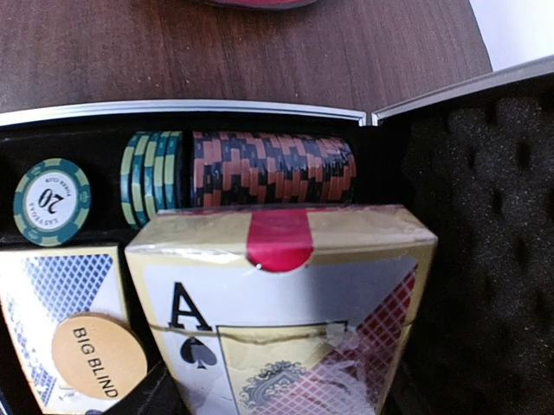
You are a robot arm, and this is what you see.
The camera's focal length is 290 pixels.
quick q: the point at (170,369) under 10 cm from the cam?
Yes
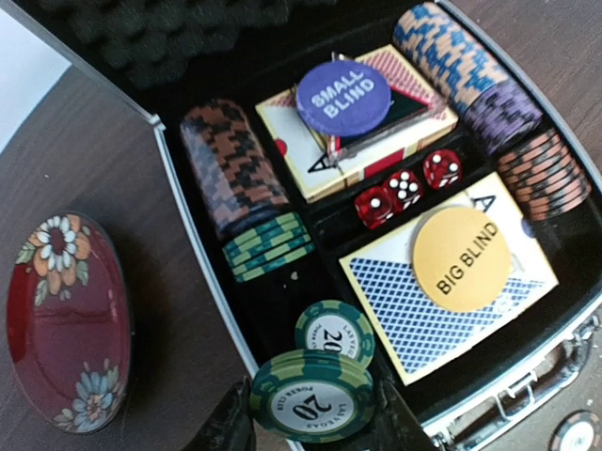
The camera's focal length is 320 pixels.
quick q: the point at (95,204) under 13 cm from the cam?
No
